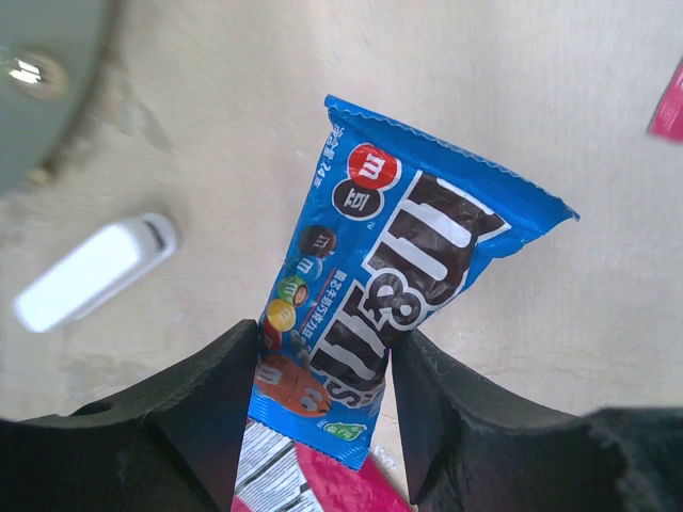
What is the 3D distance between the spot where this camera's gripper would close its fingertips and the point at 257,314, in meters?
0.124

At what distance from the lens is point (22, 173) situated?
231mm

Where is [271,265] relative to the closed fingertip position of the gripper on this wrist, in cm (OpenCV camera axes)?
(-3.8, -2.2, 10.5)

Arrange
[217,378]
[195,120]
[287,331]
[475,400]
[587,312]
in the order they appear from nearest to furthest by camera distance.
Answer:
[475,400] < [217,378] < [287,331] < [587,312] < [195,120]

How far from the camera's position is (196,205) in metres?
0.255

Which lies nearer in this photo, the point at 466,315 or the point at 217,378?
the point at 217,378

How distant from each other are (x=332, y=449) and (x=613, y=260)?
17.1cm

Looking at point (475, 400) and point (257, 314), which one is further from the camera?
point (257, 314)

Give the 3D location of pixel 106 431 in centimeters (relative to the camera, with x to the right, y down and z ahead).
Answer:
(-3.2, 2.3, 5.4)

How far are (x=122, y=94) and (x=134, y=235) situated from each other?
9.2cm

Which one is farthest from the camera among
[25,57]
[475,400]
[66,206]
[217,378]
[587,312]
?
[66,206]

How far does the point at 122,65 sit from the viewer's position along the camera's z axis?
0.805 ft

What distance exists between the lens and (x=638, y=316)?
218mm

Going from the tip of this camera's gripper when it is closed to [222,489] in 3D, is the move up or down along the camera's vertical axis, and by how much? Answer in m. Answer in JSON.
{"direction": "down", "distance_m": 0.033}

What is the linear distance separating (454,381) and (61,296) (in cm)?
24.4

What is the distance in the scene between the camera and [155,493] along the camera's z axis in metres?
0.067

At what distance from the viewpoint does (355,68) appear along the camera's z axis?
0.722 feet

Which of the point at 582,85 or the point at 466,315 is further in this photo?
the point at 466,315

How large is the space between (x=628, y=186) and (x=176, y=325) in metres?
0.276

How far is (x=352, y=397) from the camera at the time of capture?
13.9cm

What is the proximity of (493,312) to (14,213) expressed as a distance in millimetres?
322

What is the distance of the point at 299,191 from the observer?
240 mm

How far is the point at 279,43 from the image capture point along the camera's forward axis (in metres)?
0.225

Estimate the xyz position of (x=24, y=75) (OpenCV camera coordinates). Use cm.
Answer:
(-15.0, -8.5, 19.0)

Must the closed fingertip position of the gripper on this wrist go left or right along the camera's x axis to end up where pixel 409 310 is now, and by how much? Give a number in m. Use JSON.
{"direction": "right", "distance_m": 0.026}

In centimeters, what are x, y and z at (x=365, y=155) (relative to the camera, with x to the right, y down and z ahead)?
(0.5, -2.7, 10.6)

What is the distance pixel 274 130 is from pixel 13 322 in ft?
0.816
